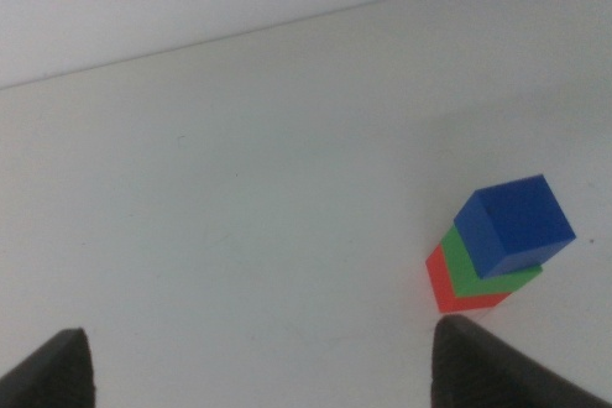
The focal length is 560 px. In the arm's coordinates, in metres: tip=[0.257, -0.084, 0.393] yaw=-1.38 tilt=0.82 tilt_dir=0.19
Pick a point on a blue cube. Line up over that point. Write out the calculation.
Blue cube: at (512, 223)
Going straight down, the gripper lands: below the image
Offset right in the image ~ 0.166 m
Offset up in the image ~ 0.133 m
Image right, in the arm's axes = (cos(yaw), sin(yaw)) = (cos(-1.38), sin(-1.38)) = (0.190, -0.982)
Image up, in the arm's axes = (-sin(yaw), cos(yaw)) = (0.982, 0.190)
Move = offset right * image right + offset up * image up = 0.166 * (0.190, -0.982) + 0.133 * (0.982, 0.190) = (0.162, -0.138) m
Target = tip + move = (0.257, -0.084) + (0.162, -0.138) = (0.419, -0.222) m
Distance to move = sqrt(0.162**2 + (-0.138)**2) = 0.213 m
Lined up before moving (within 0.02 m)? 0.213 >= 0.02, so no
